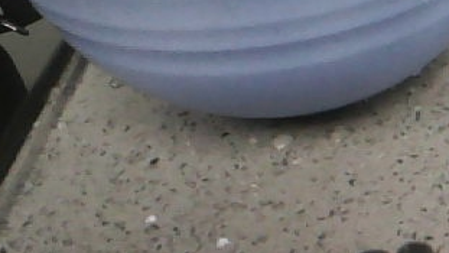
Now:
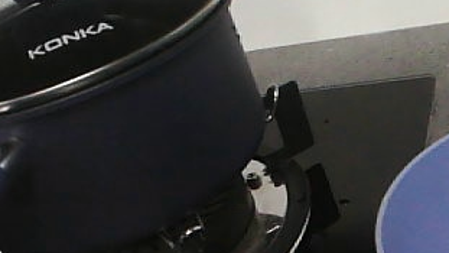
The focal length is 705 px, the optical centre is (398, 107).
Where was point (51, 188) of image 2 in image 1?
out of view
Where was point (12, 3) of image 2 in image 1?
out of view
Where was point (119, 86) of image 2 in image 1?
out of view
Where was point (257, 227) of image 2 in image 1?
out of view
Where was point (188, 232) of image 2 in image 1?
out of view
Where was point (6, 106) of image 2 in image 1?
out of view
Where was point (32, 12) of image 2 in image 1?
out of view
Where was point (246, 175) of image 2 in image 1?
out of view
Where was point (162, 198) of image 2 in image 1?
out of view
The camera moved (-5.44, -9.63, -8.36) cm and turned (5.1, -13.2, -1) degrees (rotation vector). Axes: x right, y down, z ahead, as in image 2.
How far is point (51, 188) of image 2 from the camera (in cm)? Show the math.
Same point in image 1: out of view, so can't triangulate
Depth ~ 31.0 cm
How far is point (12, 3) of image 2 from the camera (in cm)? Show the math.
Same point in image 1: out of view, so can't triangulate
Depth ~ 37.1 cm
